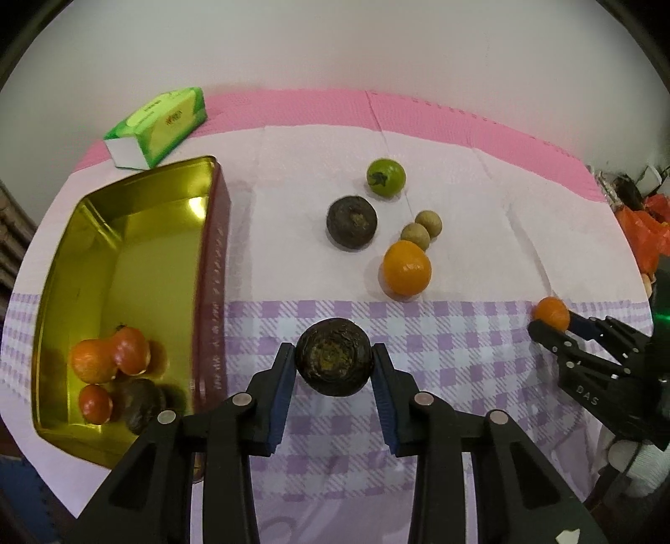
Report the point-to-point distance between the point at (258,399) and the green tissue pack at (161,125).

33.9 cm.

Straight-line distance, the orange at (407,268) to the gold tin at (125,234)?

26.4 cm.

I want to know how far the gold tin at (125,234) is from the camera.

19.6 cm.

The dark brown fruit at (333,355) is how far from the camera?

10.7 cm.

Does the orange at (407,268) or the green tissue pack at (161,125) sit farther from the camera?

The green tissue pack.

Kindly provide the distance between the green fruit at (385,176) and the dark brown fruit at (333,355).

17.0 cm.

Estimate depth: the green fruit at (385,176).

21.2 cm.

